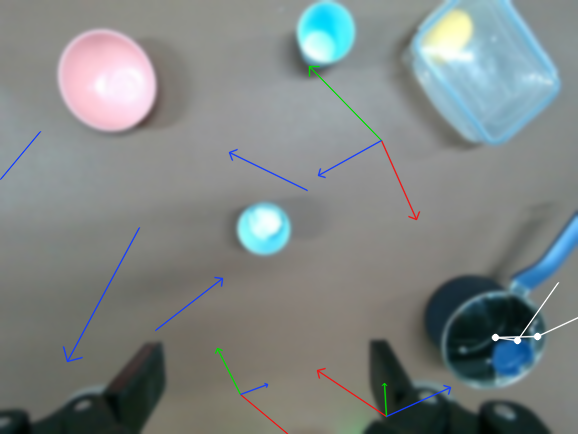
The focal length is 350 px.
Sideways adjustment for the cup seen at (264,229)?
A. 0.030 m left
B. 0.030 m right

A

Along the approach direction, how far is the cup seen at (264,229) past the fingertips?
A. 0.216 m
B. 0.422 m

B

